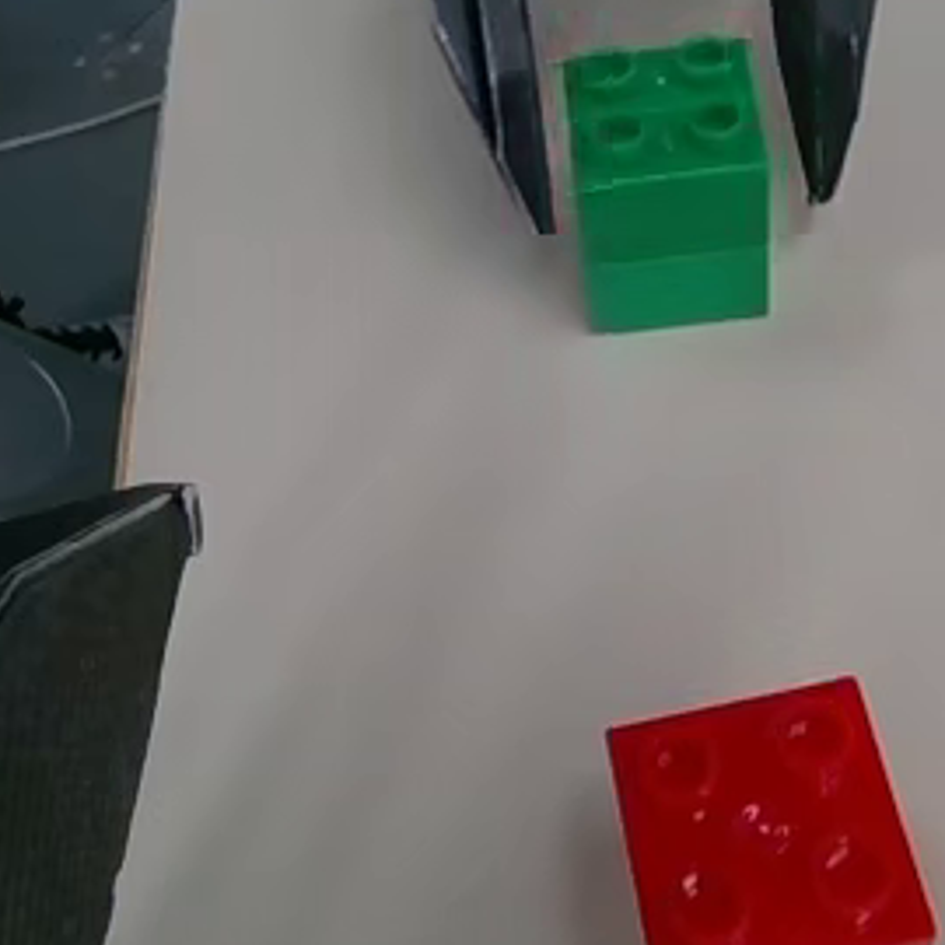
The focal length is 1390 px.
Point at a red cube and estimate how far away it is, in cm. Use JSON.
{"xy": [778, 890], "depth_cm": 15.1}
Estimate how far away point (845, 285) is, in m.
0.24
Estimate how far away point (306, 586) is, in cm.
22.0
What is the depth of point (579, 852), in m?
0.19
